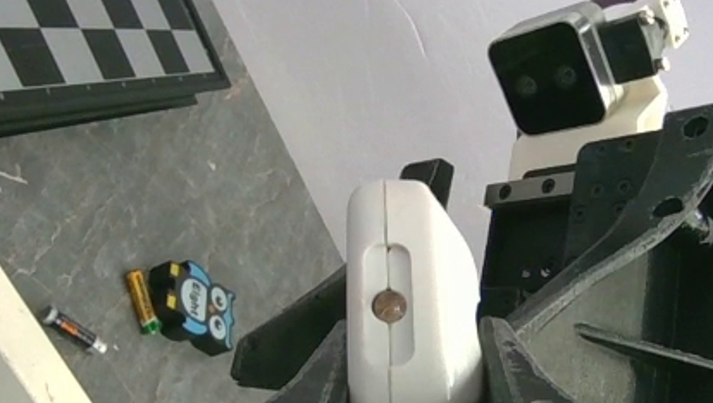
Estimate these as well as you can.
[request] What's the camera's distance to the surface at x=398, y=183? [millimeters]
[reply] 121 millimetres
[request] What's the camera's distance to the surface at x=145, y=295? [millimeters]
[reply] 497 millimetres
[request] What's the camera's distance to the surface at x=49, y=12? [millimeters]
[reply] 475 millimetres
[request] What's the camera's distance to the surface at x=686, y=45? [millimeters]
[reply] 684 millimetres
